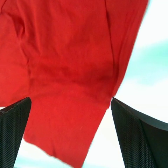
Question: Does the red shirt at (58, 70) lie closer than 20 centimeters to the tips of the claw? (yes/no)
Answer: yes

